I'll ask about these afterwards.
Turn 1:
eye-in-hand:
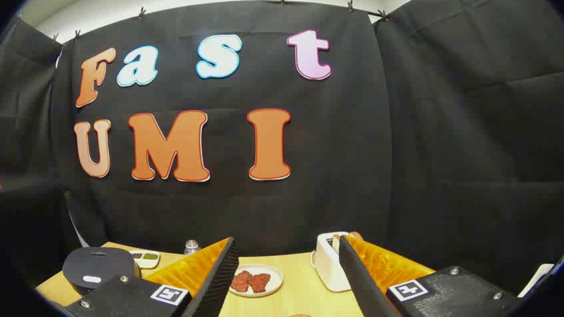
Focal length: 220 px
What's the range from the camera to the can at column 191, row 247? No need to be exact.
About 0.57 m from the camera.

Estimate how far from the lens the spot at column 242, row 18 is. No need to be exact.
Its depth is about 0.76 m.

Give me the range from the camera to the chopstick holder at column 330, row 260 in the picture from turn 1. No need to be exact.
About 0.53 m.

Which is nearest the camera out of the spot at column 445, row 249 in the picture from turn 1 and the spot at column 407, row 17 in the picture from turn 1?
The spot at column 445, row 249 in the picture from turn 1 is nearer the lens.

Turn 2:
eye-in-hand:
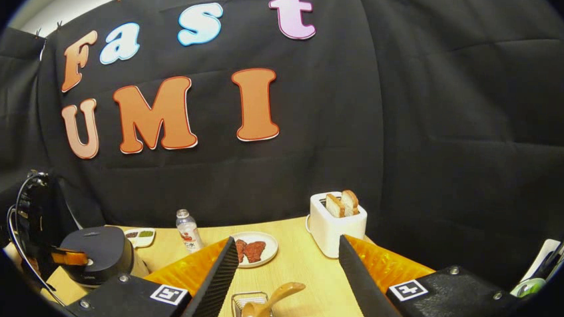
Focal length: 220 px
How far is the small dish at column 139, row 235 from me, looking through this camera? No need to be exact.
Maybe 0.70 m.

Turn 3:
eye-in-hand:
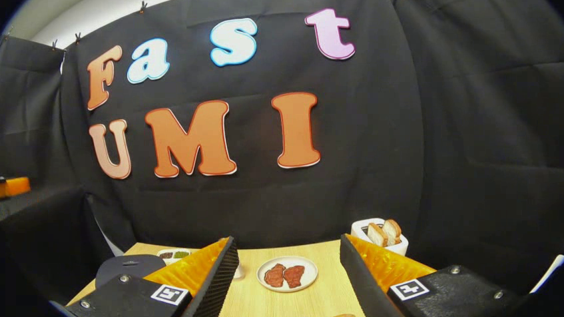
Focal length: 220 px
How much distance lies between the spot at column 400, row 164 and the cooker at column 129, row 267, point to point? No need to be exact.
Estimated: 1.06 m.

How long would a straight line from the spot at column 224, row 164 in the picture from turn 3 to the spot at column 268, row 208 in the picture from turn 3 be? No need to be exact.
I get 0.26 m.

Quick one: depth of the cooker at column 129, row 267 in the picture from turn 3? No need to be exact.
I'd say 0.39 m.

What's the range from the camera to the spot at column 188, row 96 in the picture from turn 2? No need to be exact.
I'd say 0.72 m.

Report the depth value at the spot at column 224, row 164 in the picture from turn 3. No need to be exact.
Its depth is about 0.79 m.

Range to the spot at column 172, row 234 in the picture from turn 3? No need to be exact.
It's 0.86 m away.

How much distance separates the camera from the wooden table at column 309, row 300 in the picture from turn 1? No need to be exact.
I'd say 0.49 m.

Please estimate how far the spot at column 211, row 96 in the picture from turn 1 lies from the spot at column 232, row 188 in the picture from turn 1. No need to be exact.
Roughly 0.42 m.

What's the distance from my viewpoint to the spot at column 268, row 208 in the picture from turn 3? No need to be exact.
0.83 m, roughly.

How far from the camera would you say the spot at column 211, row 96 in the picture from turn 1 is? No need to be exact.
0.78 m.

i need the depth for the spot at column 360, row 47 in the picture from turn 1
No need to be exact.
Approximately 0.85 m.

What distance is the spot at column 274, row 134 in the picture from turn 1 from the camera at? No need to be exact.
It's about 0.82 m away.

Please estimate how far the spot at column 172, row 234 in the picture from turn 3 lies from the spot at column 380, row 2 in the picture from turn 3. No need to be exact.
Estimated: 1.60 m.

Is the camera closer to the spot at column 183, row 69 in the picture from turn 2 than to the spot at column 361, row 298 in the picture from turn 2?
no

